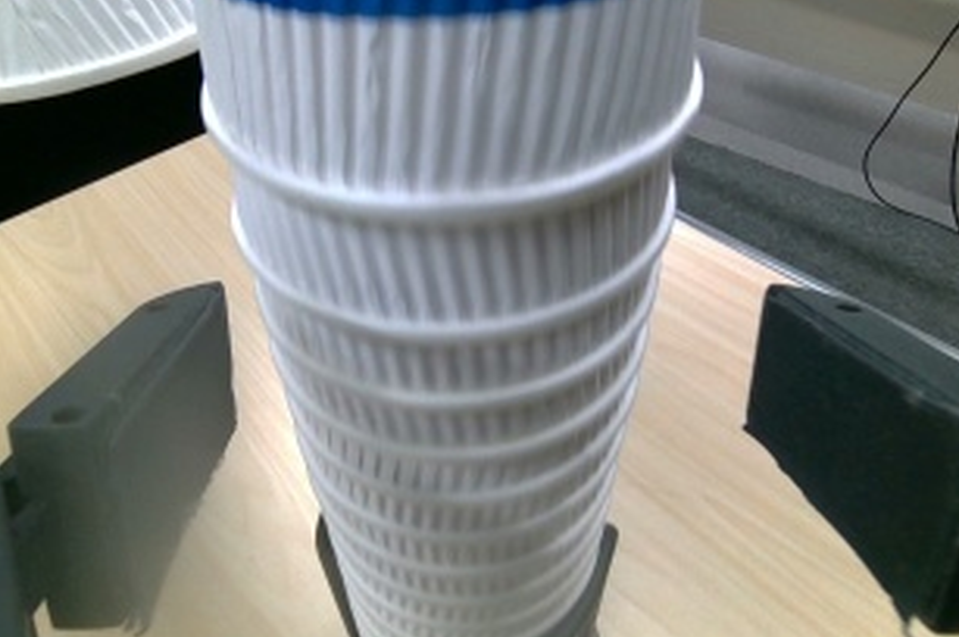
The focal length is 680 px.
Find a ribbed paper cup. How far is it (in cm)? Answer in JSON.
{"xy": [448, 42], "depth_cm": 7.3}
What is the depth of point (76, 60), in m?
0.135
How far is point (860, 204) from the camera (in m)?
1.519
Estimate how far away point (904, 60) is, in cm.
140.2
